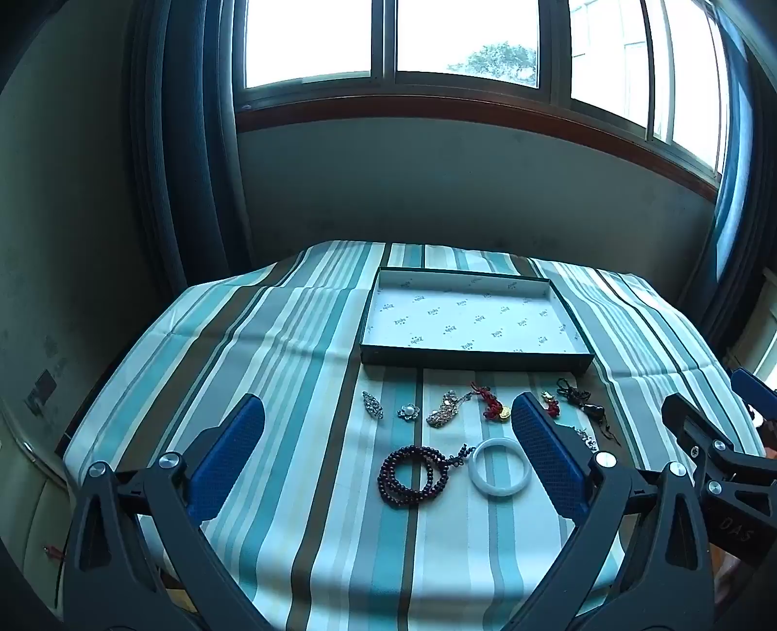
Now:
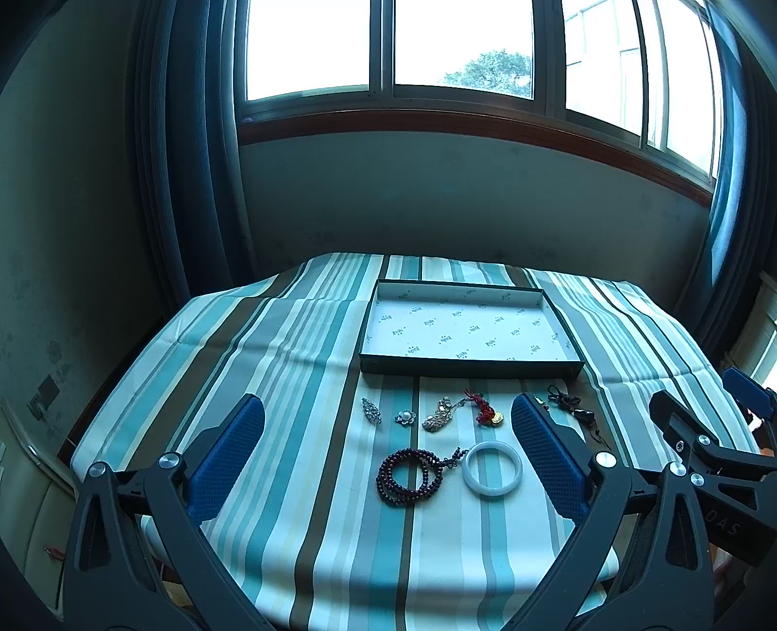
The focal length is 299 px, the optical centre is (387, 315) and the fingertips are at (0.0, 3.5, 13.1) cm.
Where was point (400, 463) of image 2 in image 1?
[403, 461]
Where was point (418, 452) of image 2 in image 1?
[422, 449]
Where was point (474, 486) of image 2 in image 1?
[481, 485]
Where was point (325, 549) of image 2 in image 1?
[323, 552]
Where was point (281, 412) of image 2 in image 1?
[277, 406]
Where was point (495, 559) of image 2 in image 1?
[503, 563]
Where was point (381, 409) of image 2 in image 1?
[383, 403]
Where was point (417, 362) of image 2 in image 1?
[420, 353]
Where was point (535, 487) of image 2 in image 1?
[539, 487]
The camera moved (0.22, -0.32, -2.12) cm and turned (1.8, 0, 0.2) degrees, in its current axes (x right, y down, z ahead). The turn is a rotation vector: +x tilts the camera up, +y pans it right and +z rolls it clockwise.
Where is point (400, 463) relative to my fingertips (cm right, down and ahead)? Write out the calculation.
Match in image 1: (403, 461)
Lens distortion: too large to triangulate
Depth ~ 29.6 cm
Right of the camera ~ 1.4 cm
Down from the camera ~ 16.1 cm
From the fingertips = (right, down, depth) - fingertips = (1.4, 16.1, 29.6) - (0.0, 3.5, 13.1) = (1.4, 12.6, 16.5) cm
Would closing now pinch that exact spot? no
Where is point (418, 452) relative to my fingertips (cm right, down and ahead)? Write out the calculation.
Match in image 1: (422, 449)
Lens distortion: small
Corrected for the turn = (422, 449) rotated by (-1.8, 0, -0.2) degrees = (423, 460)
Shift in y = 460 - 452 = 8 px, too small to triangulate
Depth ~ 29.7 cm
Right of the camera ~ 3.3 cm
Down from the camera ~ 14.7 cm
From the fingertips = (right, down, depth) - fingertips = (3.3, 14.7, 29.7) - (0.0, 3.5, 13.1) = (3.3, 11.2, 16.6) cm
Would closing now pinch that exact spot? no
